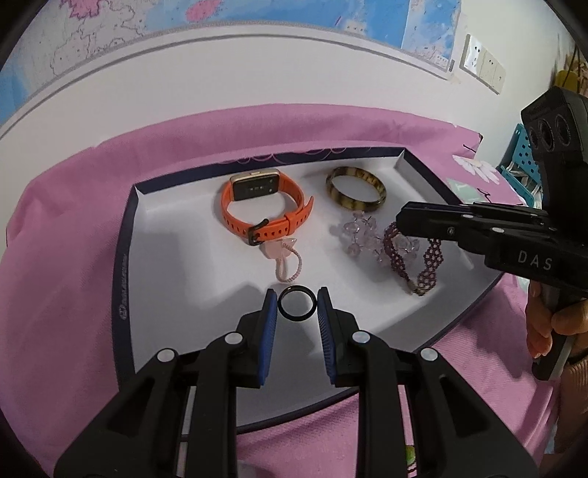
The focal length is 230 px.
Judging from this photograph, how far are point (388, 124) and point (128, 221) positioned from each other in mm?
363

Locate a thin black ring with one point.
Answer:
(297, 303)

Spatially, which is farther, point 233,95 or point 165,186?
point 233,95

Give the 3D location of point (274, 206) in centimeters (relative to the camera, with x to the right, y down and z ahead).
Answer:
(-1.8, -2.7, 19.0)

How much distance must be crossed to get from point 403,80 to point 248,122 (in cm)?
26.3

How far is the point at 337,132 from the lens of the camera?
290 mm

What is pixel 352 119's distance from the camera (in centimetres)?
28.6

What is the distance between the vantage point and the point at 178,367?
0.205 feet

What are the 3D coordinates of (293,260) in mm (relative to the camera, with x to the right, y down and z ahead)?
(-2, 16, 159)

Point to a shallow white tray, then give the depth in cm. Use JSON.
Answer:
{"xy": [128, 289], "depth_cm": 11.1}

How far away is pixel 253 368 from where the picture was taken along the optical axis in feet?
0.220

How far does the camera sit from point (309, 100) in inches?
10.43

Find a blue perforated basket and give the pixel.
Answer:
(522,158)

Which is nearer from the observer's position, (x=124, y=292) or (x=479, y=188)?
(x=124, y=292)

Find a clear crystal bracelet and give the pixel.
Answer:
[358,235]

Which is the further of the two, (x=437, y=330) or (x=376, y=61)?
(x=376, y=61)

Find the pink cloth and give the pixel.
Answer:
[66, 257]

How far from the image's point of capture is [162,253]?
149 mm

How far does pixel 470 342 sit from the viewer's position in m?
0.125

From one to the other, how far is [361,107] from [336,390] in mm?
344

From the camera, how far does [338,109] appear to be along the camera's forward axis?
0.904 ft

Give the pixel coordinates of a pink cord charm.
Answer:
(285, 257)

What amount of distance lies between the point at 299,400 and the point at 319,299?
0.060 meters
